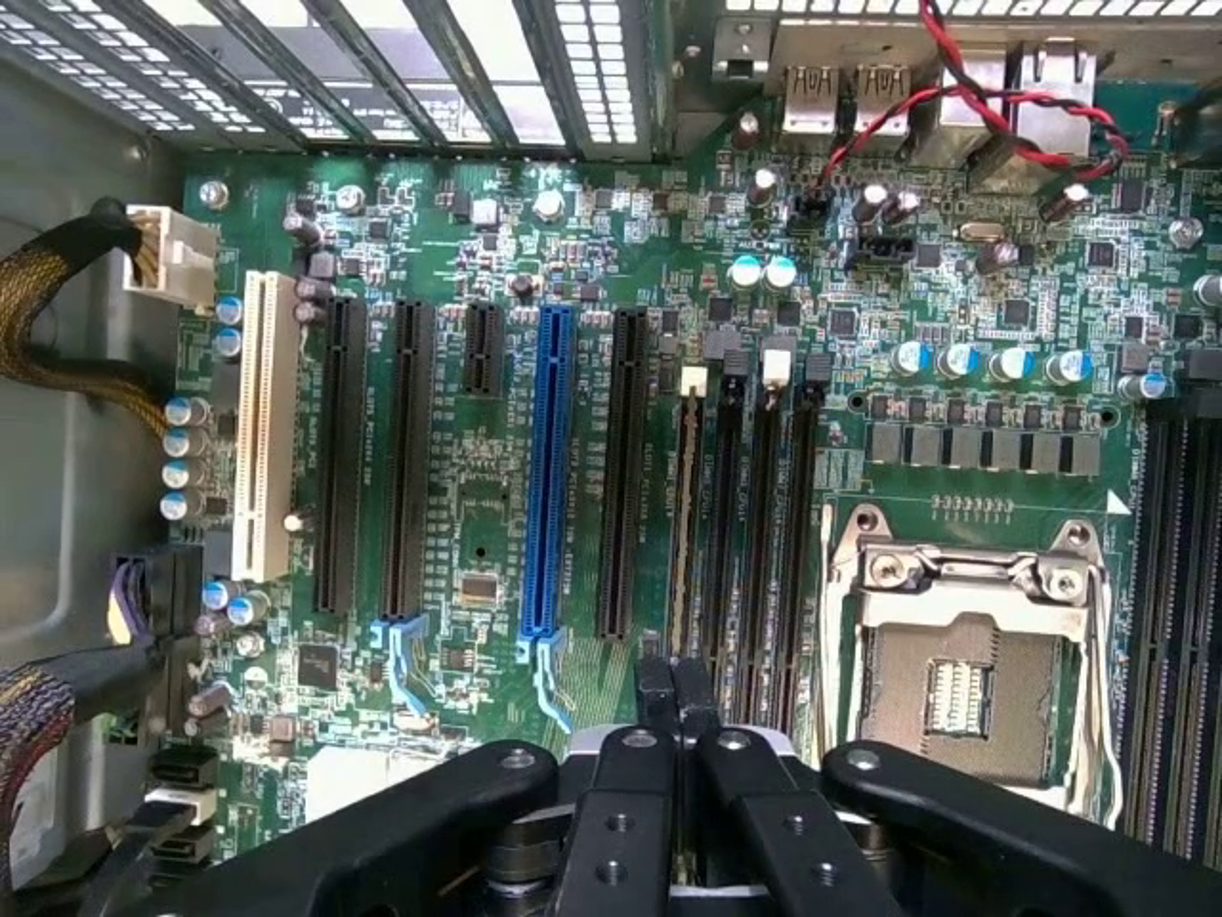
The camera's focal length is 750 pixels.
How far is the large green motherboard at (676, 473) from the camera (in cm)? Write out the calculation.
Physical span ≈ 23.7 cm
Edges: (293, 491), (1140, 452)
Span in pixels = √((1140 − 293)² + (491 − 452)²) = 848 px
Depth = focal length × physical span ÷ span in pixels = 750 × 23.7 ÷ 848 = 21.0 cm
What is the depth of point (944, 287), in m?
0.204
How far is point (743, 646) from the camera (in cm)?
20.8
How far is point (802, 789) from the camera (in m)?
0.094
